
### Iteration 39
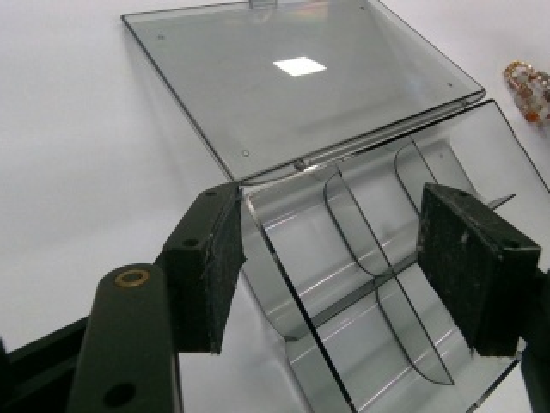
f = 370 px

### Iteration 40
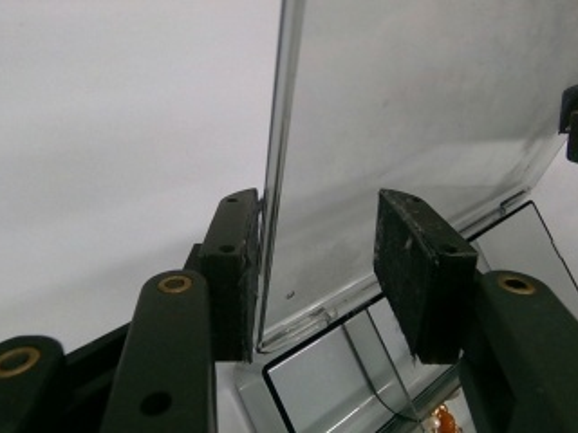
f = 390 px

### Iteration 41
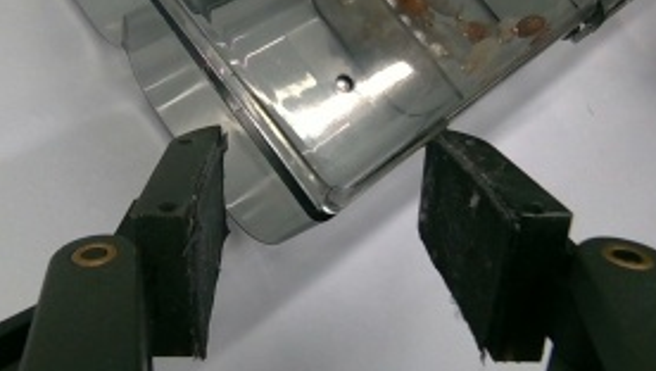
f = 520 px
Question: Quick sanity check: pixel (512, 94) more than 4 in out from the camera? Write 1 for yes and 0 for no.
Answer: 1

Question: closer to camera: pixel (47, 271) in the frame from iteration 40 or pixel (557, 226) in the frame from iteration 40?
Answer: pixel (47, 271) in the frame from iteration 40

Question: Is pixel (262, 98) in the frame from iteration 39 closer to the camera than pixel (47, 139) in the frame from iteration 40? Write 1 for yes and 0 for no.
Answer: 0

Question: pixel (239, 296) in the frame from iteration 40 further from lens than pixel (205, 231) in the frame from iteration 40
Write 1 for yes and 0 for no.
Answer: 0

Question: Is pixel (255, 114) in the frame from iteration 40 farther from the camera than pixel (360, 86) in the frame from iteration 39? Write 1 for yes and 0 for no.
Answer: 0

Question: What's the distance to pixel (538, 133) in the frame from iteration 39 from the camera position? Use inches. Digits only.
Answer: 12.2

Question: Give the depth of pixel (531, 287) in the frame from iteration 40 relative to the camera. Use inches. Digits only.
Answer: 2.8

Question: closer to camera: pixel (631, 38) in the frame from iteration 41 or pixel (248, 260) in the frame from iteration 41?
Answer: pixel (248, 260) in the frame from iteration 41

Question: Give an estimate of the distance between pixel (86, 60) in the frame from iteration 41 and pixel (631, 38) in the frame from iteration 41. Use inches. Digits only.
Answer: 7.9

